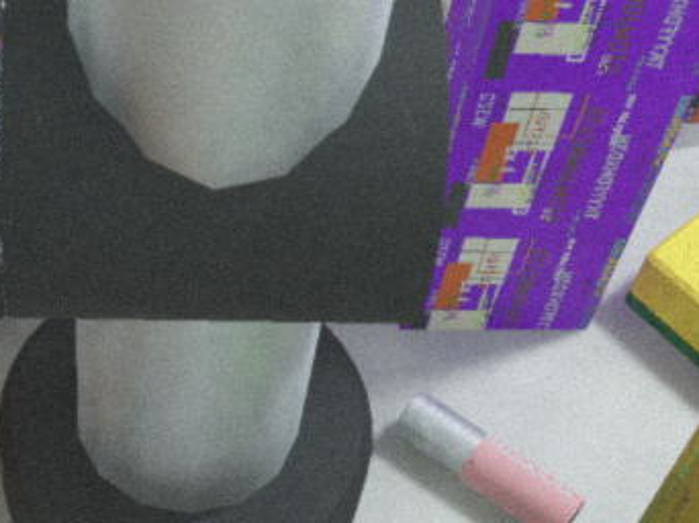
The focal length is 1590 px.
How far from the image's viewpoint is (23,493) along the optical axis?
1.568 feet

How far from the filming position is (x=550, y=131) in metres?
0.488

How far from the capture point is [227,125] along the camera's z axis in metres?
0.331

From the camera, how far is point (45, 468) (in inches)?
18.97

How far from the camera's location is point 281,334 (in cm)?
41.5
